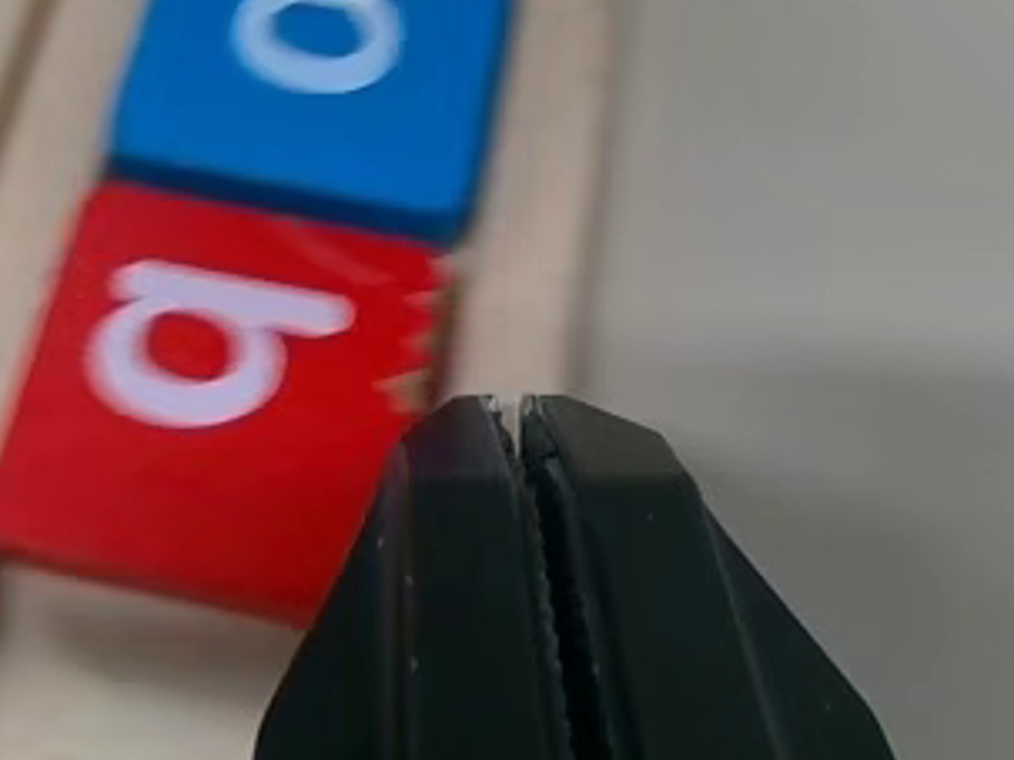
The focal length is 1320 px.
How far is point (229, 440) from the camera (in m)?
0.10
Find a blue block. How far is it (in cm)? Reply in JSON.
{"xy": [319, 41], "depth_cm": 11.2}
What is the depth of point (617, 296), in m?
0.12
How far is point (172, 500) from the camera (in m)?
0.10
